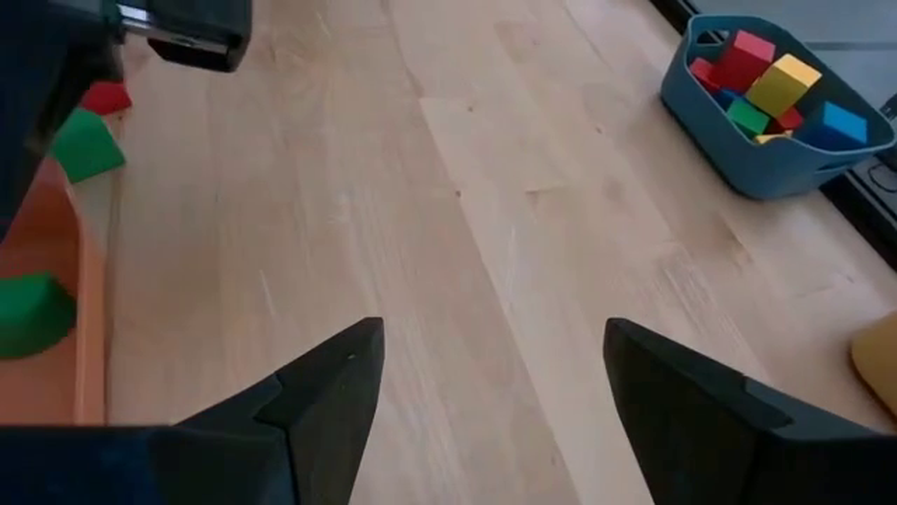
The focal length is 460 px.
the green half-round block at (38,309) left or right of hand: left
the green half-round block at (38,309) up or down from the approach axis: down
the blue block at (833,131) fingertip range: 32.7 cm
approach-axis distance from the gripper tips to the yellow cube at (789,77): 25.4 cm
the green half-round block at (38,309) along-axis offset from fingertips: 6.8 cm
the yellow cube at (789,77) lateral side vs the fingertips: right
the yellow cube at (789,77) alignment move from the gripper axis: right: 23.1 cm / up: 6.0 cm
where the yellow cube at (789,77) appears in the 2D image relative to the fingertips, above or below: above
